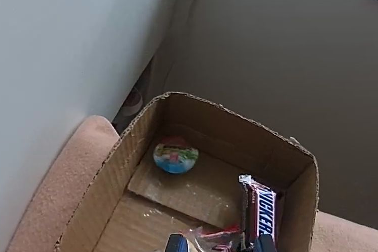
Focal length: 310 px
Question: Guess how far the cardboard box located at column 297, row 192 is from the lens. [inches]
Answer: Maybe 11.9 inches.

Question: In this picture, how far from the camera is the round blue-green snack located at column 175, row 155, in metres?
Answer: Estimated at 0.292 metres.

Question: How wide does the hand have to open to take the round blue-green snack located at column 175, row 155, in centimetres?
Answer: Probably around 4.1 centimetres.

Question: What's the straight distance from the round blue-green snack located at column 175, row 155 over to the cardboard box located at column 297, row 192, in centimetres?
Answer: My estimate is 12.6 centimetres.

